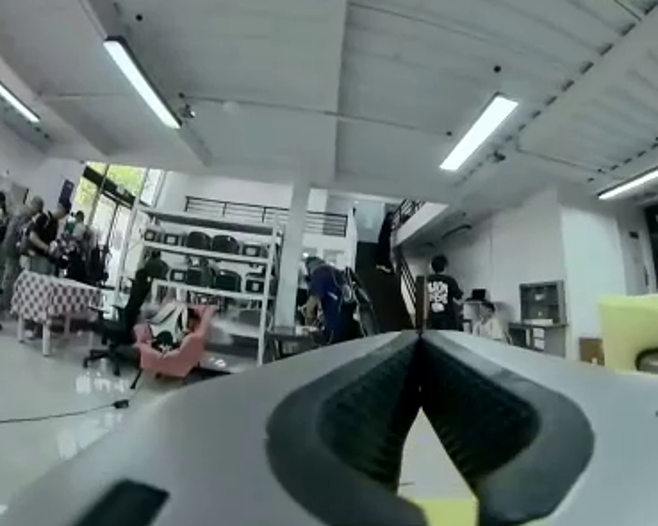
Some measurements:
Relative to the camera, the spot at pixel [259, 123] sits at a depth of 9.4 feet.
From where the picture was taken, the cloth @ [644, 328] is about 0.3 feet away.
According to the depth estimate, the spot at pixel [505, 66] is 4.5 feet from the camera.
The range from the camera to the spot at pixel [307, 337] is 9.6 feet.
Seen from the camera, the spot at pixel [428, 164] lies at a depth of 10.6 feet.
